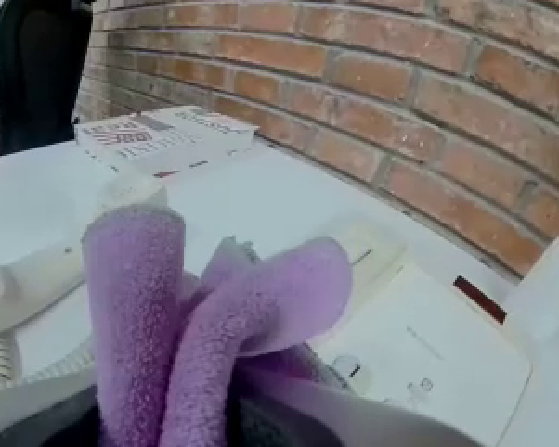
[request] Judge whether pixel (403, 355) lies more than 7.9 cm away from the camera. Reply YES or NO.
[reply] YES
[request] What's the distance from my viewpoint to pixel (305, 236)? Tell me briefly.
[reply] Its depth is about 30.4 cm.
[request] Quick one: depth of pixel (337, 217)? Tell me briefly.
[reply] Somewhere near 35.5 cm.
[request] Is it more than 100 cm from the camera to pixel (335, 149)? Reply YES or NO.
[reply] NO
